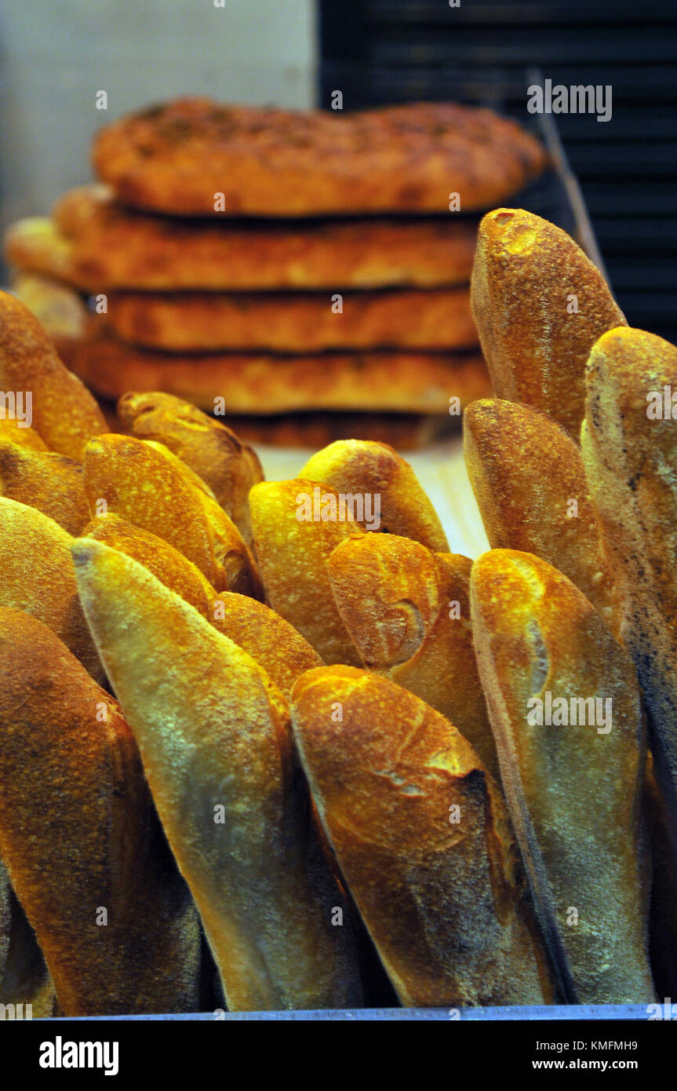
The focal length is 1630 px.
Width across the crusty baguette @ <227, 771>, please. Around 64 millimeters across.
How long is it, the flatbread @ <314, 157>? Best guess, 375 millimeters.
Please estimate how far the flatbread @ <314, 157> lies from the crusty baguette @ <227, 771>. roughly 732 millimeters
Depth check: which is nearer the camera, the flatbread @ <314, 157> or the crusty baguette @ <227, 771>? The crusty baguette is in front.
